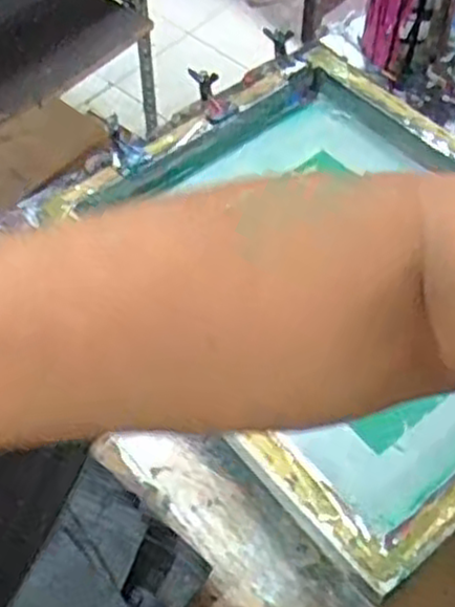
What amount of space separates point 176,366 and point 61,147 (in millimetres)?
1975

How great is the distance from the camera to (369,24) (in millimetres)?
926

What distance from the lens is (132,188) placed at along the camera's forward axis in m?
0.802

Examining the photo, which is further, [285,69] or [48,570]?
[285,69]

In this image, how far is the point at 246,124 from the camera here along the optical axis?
0.871 metres

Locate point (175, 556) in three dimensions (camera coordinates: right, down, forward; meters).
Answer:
(-0.041, 0.200, 0.627)

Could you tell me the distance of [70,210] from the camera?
0.781 metres

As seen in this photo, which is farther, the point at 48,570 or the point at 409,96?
the point at 409,96

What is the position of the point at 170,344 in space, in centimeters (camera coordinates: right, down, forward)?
(-1.6, 1.1, 22.1)

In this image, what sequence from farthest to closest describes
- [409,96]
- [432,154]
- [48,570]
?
[409,96] → [432,154] → [48,570]

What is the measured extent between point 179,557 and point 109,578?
0.058 meters

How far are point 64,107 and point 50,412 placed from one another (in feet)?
6.452

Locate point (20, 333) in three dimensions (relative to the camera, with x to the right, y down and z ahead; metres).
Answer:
(-0.052, 0.007, 0.194)

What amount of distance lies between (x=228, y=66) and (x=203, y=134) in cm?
140.1

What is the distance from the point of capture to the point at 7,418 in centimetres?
19.8

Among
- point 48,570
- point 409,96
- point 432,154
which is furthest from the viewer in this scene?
point 409,96

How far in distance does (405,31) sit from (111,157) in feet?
1.283

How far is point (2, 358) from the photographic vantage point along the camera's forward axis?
0.190m

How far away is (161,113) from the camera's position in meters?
2.120

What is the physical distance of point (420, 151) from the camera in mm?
846

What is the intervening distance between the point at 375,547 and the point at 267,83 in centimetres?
54.6

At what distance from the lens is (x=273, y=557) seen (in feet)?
2.145
